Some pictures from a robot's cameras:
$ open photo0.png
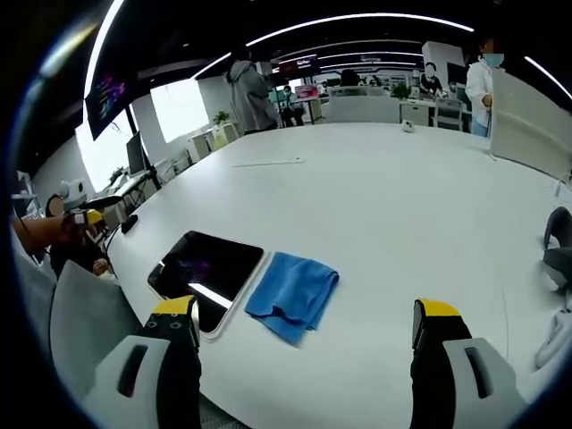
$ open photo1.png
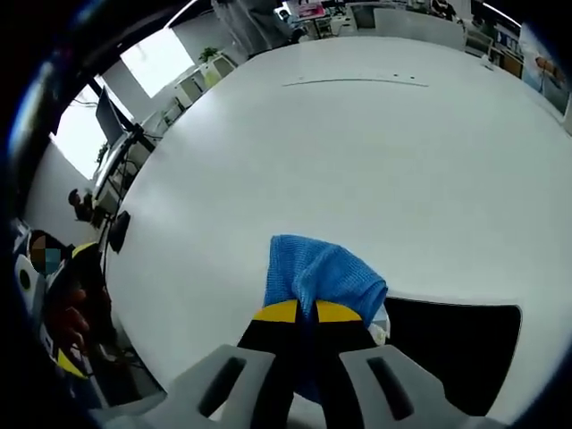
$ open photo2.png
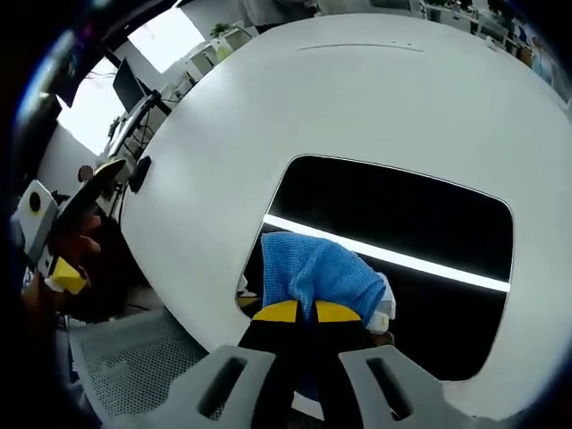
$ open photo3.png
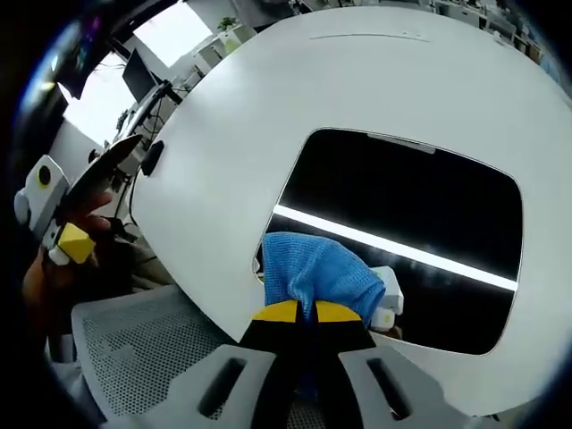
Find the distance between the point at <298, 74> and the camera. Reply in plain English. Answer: The range from the camera to the point at <298, 74> is 250 millimeters.
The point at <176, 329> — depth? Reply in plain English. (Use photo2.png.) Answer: The range from the camera to the point at <176, 329> is 167 millimeters.
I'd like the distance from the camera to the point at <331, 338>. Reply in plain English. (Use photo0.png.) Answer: Relative to the camera, the point at <331, 338> sits at a depth of 163 millimeters.
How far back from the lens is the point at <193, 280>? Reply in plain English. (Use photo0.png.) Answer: The z-distance from the camera to the point at <193, 280> is 257 millimeters.
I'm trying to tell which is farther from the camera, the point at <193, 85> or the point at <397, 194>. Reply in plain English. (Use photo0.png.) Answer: Given the point at <193, 85> and the point at <397, 194>, the farther one from the lens is the point at <193, 85>.
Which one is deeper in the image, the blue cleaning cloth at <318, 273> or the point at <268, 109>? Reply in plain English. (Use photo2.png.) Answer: Out of the point at <268, 109> and the blue cleaning cloth at <318, 273>, the one further from the camera is the point at <268, 109>.
